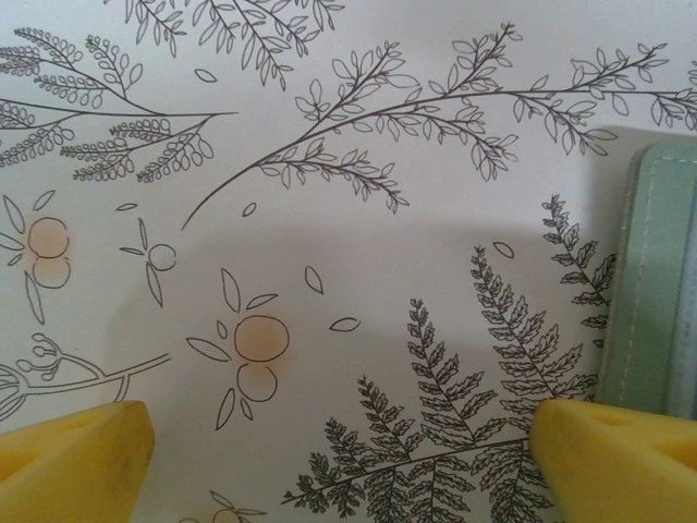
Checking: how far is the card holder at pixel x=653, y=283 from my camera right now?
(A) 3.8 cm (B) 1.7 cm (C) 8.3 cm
C
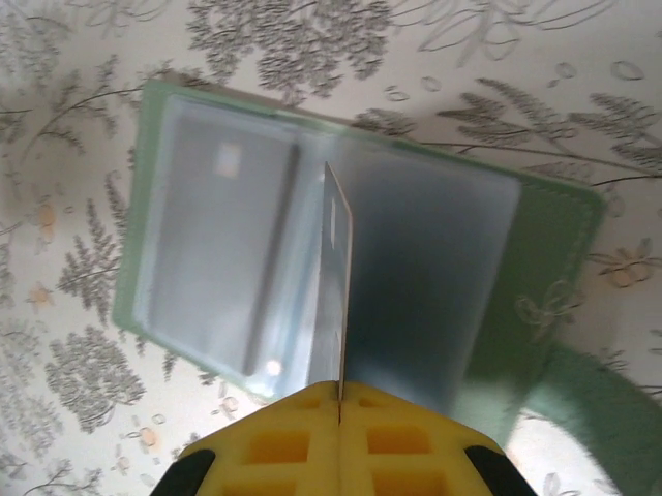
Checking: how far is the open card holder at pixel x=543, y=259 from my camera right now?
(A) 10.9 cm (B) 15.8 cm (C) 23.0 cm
A
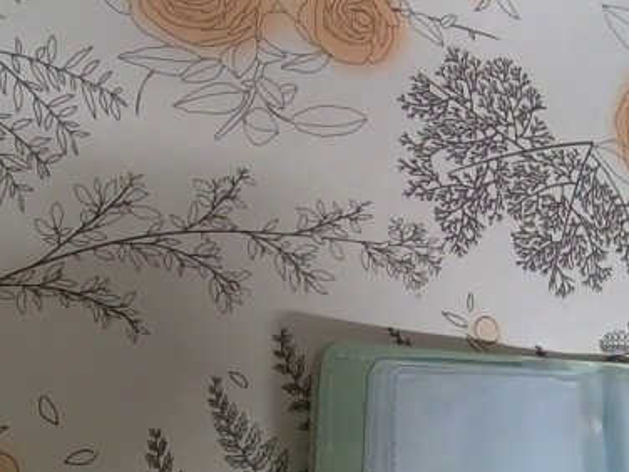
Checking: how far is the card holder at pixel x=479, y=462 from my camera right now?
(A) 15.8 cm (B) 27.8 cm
A
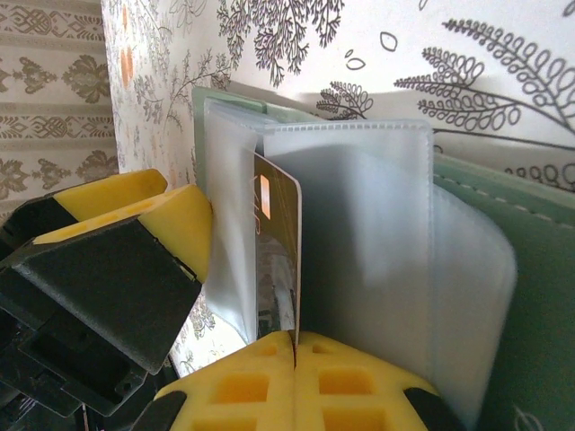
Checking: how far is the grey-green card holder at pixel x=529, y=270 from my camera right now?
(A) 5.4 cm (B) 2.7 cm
A
